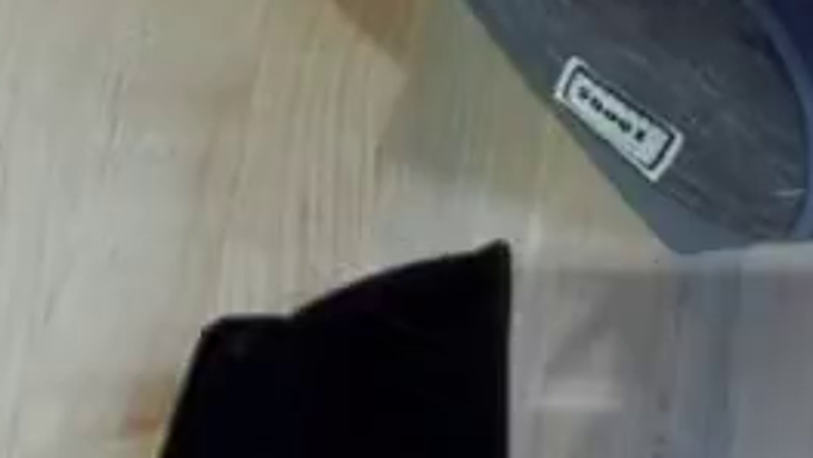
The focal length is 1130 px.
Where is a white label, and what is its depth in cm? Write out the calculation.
Position in the image: (595, 100)
Endpoints: (563, 73), (672, 163)
Size in pixels = √((672 - 563)² + (163 - 73)²) = 141 px
Real size ≈ 3.8 cm
Depth = focal length × real size / size in pixels = 1130 × 3.8 / 141 = 30.5 cm
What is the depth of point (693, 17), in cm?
26.4
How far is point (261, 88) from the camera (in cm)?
34.8
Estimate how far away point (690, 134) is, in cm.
28.9
